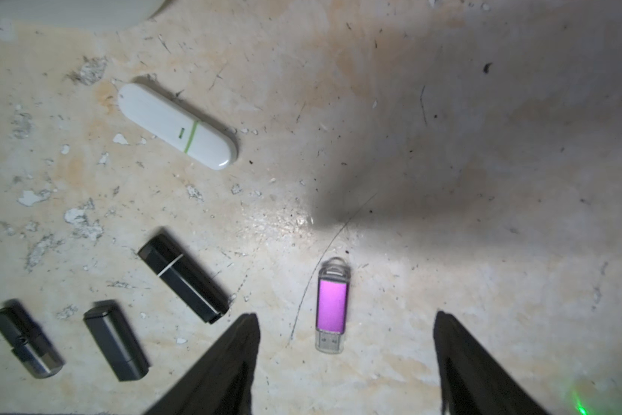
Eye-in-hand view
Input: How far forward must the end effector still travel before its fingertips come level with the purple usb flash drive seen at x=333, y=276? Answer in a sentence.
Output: Ignoring sideways offset, the purple usb flash drive seen at x=333, y=276 is ahead of the fingertips along the approach axis by 0.038 metres.
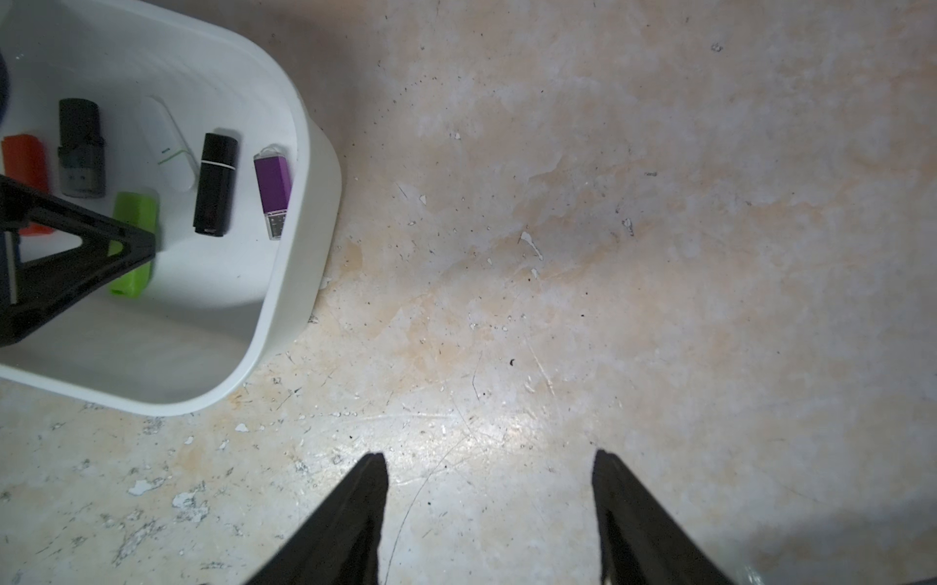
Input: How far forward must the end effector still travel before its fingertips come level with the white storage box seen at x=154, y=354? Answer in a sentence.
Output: Ignoring sideways offset, the white storage box seen at x=154, y=354 is ahead of the fingertips along the approach axis by 0.080 metres.
